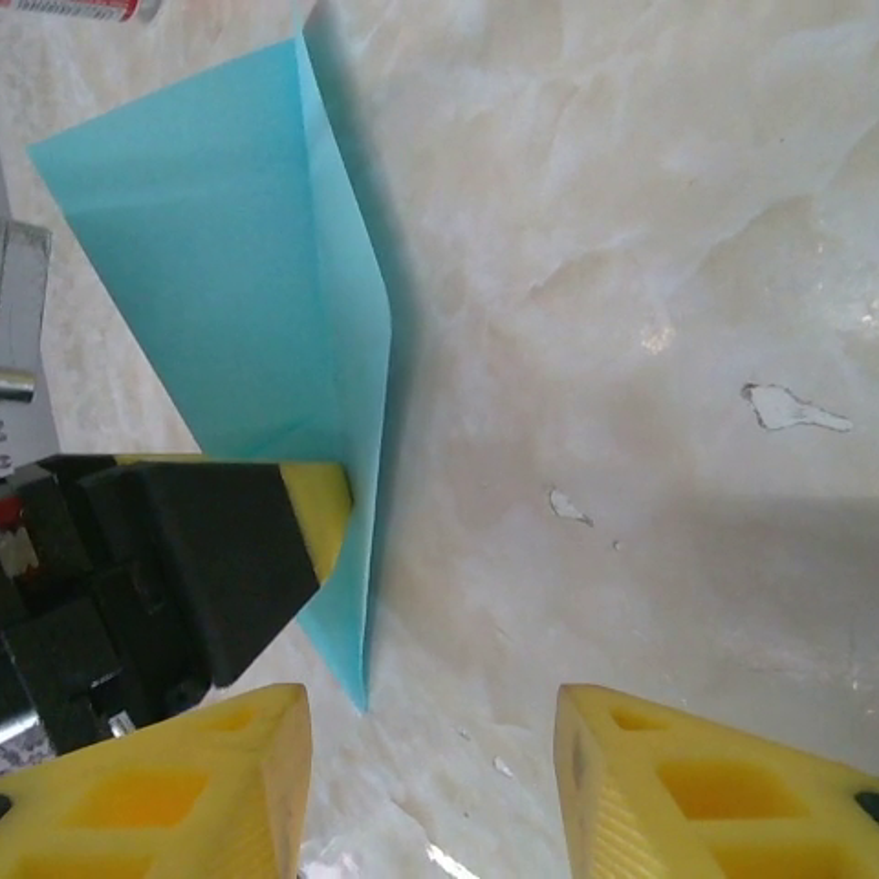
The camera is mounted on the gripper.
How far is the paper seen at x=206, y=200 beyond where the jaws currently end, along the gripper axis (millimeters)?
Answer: 143 millimeters ahead.
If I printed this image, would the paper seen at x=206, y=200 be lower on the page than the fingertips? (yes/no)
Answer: No.
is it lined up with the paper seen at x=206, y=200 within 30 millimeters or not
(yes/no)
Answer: No
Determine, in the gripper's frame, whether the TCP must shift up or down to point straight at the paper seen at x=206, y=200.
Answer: It's up in the gripper's frame.
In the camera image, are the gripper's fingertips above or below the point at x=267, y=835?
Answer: The gripper's fingertips appear above the point at x=267, y=835 in the camera image.
